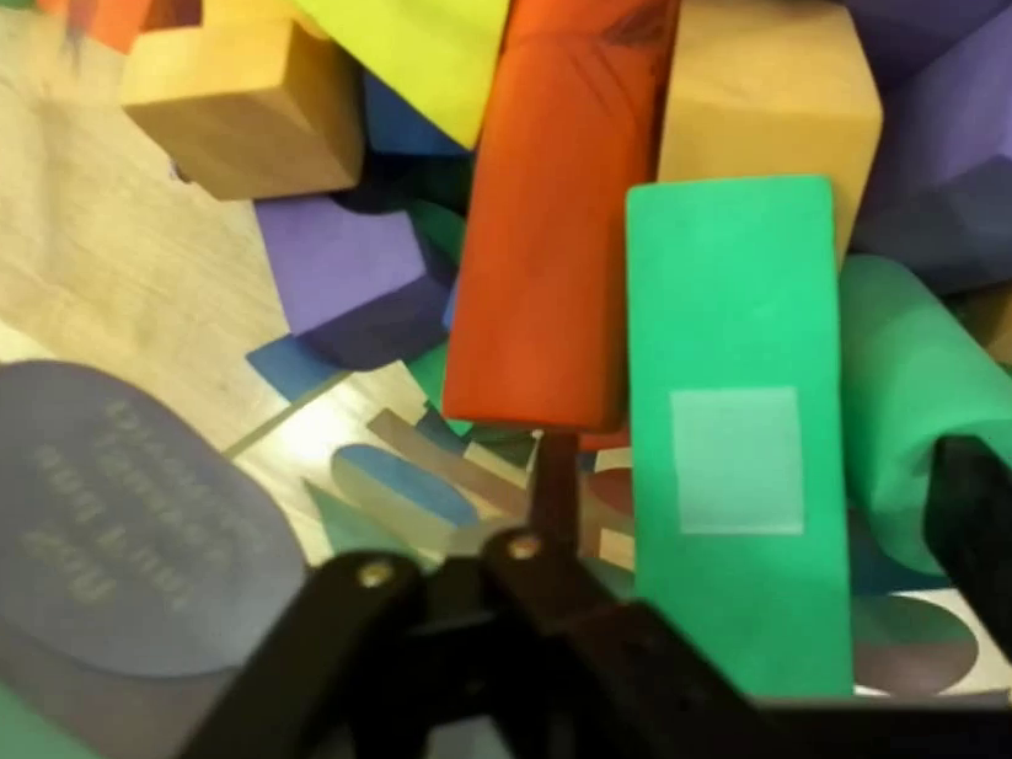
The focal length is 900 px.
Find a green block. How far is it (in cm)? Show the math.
Position in the image: (734, 367)
Endpoints: (633, 444), (838, 435)
Size in pixels = √((838 − 633)² + (444 − 435)²) = 205 px
Physical size ≈ 3.6 cm
Depth = focal length × physical size / size in pixels = 900 × 3.6 / 205 = 15.8 cm
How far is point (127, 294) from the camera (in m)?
0.38
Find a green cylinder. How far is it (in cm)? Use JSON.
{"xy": [925, 388], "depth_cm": 16.3}
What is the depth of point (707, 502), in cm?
15.9
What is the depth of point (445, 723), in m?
0.12
